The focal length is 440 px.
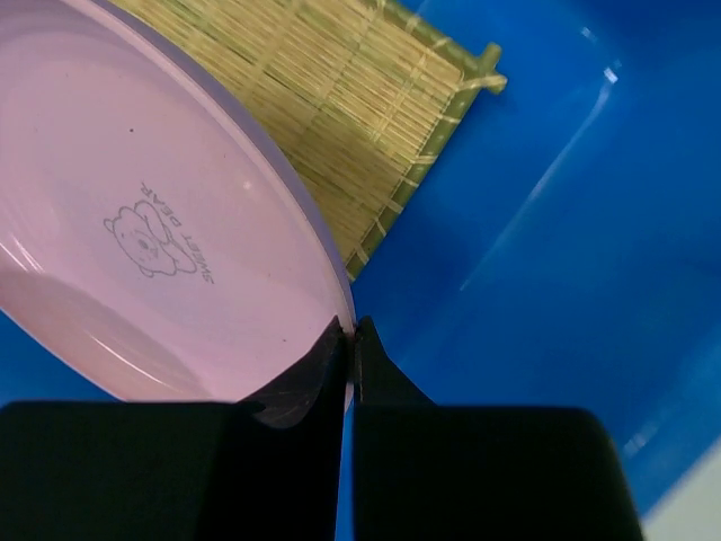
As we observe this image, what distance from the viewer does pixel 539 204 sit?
0.255 meters

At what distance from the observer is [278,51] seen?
0.231 meters

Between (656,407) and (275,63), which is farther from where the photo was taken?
(275,63)

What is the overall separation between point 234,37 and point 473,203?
15.8 cm

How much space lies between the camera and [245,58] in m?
0.232

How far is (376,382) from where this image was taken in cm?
8.7

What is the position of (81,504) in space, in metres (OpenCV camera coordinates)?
(-0.019, 0.016, 0.029)

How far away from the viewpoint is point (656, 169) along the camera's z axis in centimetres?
21.4

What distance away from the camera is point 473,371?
256mm

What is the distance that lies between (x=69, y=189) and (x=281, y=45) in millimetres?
128

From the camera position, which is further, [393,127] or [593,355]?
[393,127]

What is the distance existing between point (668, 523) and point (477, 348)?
20.3 centimetres

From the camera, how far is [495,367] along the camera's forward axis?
0.800ft

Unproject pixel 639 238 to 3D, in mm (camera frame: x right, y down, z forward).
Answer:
(125, -13, 204)

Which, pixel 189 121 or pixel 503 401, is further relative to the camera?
pixel 503 401

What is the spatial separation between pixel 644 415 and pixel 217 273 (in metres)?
0.162

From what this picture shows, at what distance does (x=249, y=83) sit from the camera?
0.235 metres
